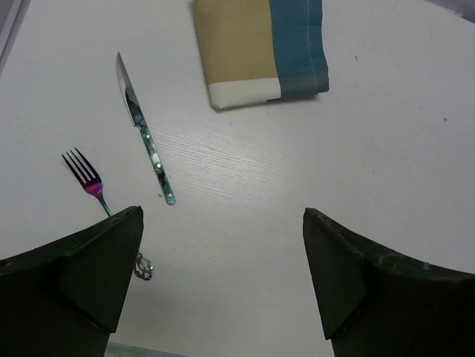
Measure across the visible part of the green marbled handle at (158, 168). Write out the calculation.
Real size ≈ 12.2 cm
Edge pixels: (142, 126), (172, 204)
Apparent size = √((172 − 142)² + (204 − 126)²) = 84 px
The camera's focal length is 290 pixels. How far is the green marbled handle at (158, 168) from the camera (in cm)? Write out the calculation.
Distance from the camera = focal length × real size / apparent size = 290 × 12.2 / 84 = 42.1 cm
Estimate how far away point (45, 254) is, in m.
0.085
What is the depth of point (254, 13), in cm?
43.6
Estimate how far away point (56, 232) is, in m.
0.390
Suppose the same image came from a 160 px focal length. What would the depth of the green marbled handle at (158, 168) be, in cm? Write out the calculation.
Distance from the camera = focal length × real size / apparent size = 160 × 12.2 / 84 = 23.2 cm
